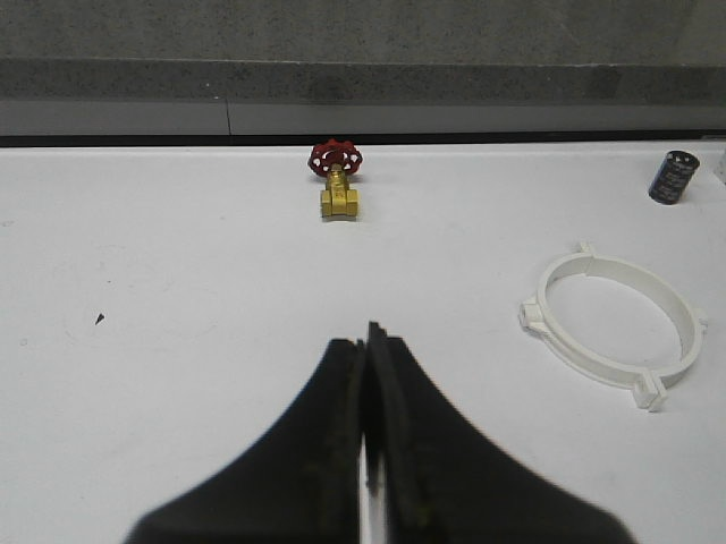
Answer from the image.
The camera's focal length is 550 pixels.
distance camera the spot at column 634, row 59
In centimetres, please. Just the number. 57.1
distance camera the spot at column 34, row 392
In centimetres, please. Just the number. 37.4
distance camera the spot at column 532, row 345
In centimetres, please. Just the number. 42.5
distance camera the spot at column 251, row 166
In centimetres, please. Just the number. 57.1
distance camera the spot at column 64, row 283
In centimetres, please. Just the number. 44.4
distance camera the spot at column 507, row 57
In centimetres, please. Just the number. 55.8
